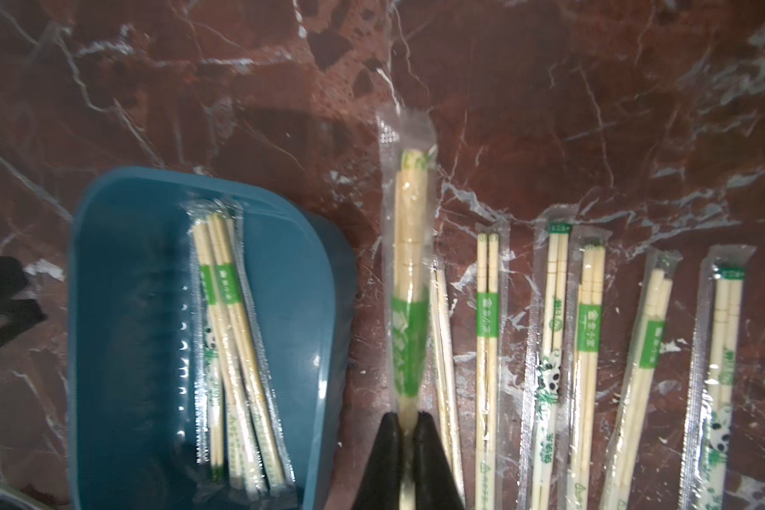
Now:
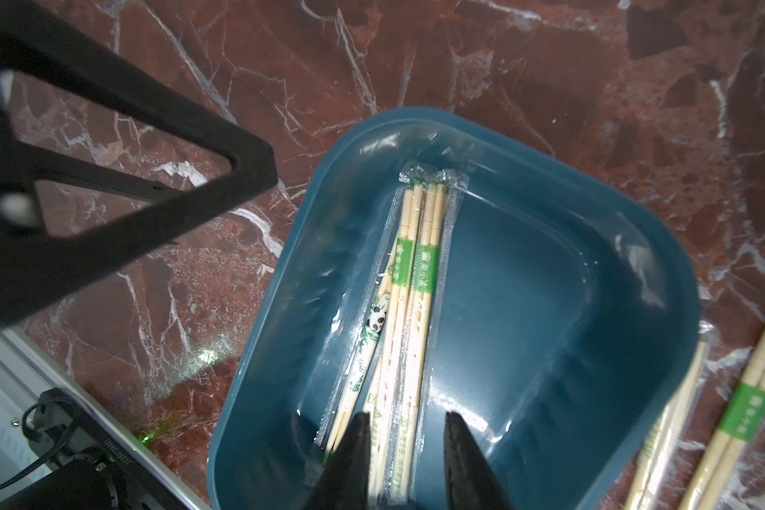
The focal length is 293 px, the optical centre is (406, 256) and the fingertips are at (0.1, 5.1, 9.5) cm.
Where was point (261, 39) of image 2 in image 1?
[68, 141]
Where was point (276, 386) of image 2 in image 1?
[137, 427]
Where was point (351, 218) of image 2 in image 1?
[157, 263]
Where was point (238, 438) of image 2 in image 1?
[121, 481]
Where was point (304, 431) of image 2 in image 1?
[189, 456]
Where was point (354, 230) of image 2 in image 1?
[167, 270]
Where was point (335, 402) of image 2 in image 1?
[204, 421]
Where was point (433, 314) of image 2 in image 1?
[249, 319]
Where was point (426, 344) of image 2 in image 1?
[253, 346]
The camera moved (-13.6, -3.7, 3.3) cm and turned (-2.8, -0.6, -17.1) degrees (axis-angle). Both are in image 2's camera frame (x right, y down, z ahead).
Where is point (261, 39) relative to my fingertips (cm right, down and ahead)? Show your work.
Same point in image 1: (68, 141)
Lens distortion: small
Corrected for the turn = (68, 141) rotated by (2.8, 0.6, 17.1) degrees = (117, 29)
Disparity in x = 117 - 261 = -144 px
Pixels from centre = 117 - 406 = -289 px
Depth = (focal length * move right - pixels from centre * move ahead) / disparity = (293 * (-13.6) - (-289) * 3.3) / (-144) = (-3984.8 - (-953.7)) / (-144) = -3031.1 / (-144) = 21.0 cm
Right of the camera ~ -10.4 cm
Down from the camera ~ -14.5 cm
Offset = (right, down, depth) - fingertips = (-10.4, -14.5, 21.0) - (0.1, 5.1, 9.5) = (-10.5, -19.6, 11.5) cm
Would the fingertips close on that exact spot? no
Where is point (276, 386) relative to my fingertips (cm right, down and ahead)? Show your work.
Same point in image 1: (137, 427)
Lens distortion: small
Corrected for the turn = (137, 427) rotated by (2.8, 0.6, 17.1) degrees = (113, 324)
Disparity in x = 113 - 276 = -163 px
Pixels from centre = 113 - 406 = -293 px
Depth = (focal length * move right - pixels from centre * move ahead) / disparity = (293 * (-13.6) - (-293) * 3.3) / (-163) = (-3984.8 - (-966.9)) / (-163) = -3017.9 / (-163) = 18.5 cm
Right of the camera ~ -8.2 cm
Down from the camera ~ 7.7 cm
Offset = (right, down, depth) - fingertips = (-8.2, 7.7, 18.5) - (0.1, 5.1, 9.5) = (-8.3, 2.6, 9.0) cm
Would the fingertips close on that exact spot? no
